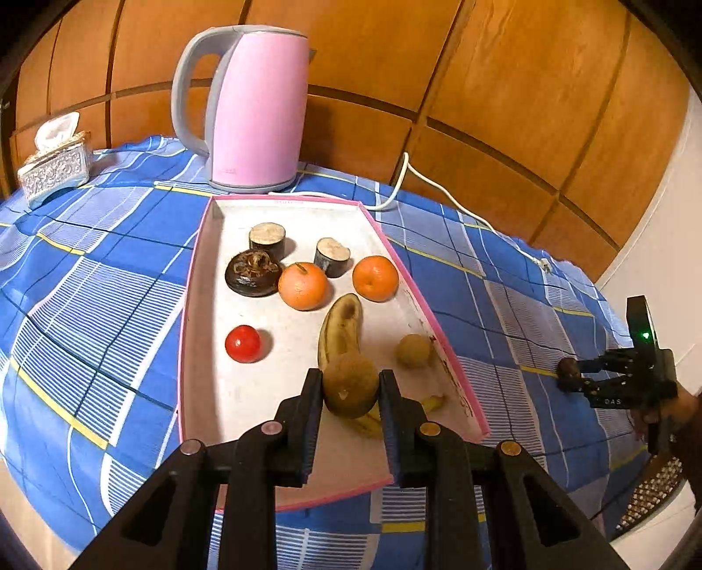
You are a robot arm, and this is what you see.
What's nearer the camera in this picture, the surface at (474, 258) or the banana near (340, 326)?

The banana near (340, 326)

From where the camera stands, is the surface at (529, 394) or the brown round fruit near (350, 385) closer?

The brown round fruit near (350, 385)

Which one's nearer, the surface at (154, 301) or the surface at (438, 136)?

The surface at (154, 301)

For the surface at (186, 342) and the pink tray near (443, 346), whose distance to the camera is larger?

The pink tray near (443, 346)

